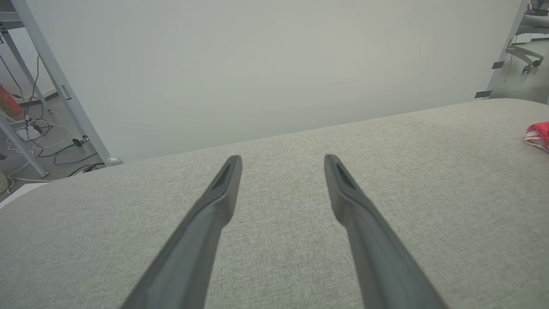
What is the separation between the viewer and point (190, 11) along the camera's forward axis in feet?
1.42

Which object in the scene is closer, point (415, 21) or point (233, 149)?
point (233, 149)

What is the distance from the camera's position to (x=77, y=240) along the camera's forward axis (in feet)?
0.70

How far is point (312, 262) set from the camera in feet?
0.56

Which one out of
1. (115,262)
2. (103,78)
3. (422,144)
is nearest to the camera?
(115,262)

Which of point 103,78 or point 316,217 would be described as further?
point 103,78

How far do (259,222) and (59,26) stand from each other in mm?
580

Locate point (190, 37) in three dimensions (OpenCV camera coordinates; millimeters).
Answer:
(-186, -244, 459)

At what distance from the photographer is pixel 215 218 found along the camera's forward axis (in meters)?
0.07

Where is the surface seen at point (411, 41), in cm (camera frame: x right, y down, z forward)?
(35.8, -27.7, 53.3)

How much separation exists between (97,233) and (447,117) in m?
0.56

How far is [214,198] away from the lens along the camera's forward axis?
7.6 cm

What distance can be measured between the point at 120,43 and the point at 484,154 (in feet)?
2.25

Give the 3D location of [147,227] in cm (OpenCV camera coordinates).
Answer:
(-13.4, 8.4, 21.8)

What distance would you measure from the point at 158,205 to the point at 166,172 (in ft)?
0.23

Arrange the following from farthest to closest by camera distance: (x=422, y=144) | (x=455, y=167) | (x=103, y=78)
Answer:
1. (x=103, y=78)
2. (x=422, y=144)
3. (x=455, y=167)

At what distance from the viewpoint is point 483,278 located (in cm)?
14.8

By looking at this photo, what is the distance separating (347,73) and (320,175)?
397 millimetres

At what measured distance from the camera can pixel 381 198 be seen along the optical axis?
8.70 inches

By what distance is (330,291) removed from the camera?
15.3cm

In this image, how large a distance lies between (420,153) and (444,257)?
0.512 feet

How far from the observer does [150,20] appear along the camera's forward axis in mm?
431

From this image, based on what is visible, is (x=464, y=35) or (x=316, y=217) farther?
(x=464, y=35)
